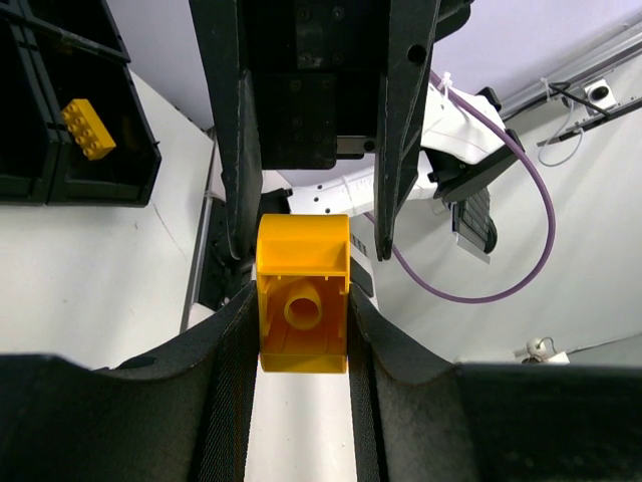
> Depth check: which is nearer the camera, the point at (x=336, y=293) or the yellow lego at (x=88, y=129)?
The closer one is the point at (x=336, y=293).
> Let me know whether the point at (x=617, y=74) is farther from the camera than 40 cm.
yes
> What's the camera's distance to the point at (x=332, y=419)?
Looks like 69.3 cm.
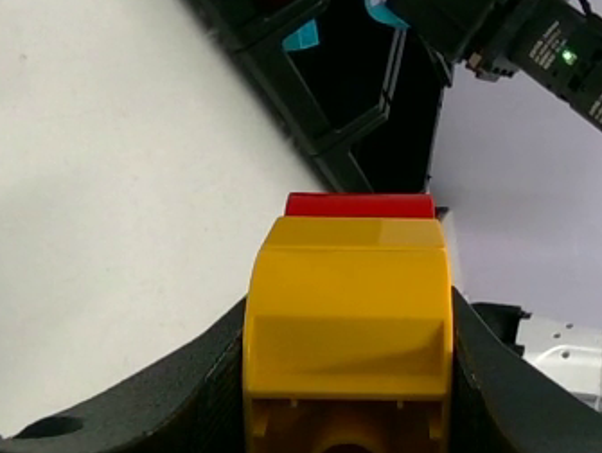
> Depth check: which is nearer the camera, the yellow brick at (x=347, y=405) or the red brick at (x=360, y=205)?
The closer one is the yellow brick.
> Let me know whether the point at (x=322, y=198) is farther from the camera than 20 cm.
no
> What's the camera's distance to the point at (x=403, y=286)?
Looks like 10.6 cm.
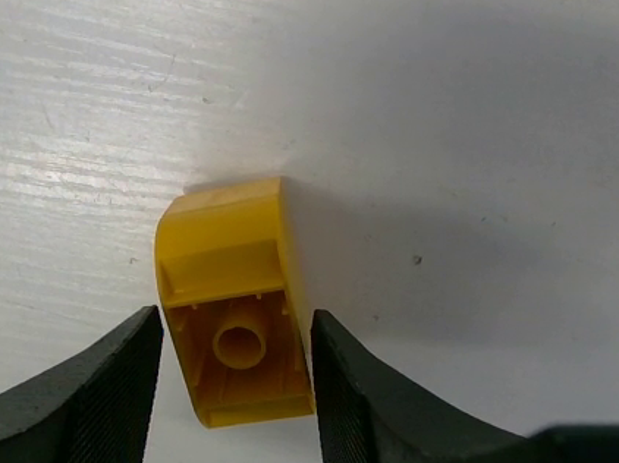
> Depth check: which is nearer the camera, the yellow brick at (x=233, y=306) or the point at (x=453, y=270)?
The closer one is the yellow brick at (x=233, y=306).
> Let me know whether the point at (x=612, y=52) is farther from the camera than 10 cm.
yes
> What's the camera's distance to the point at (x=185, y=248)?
Looks like 13.4 cm.
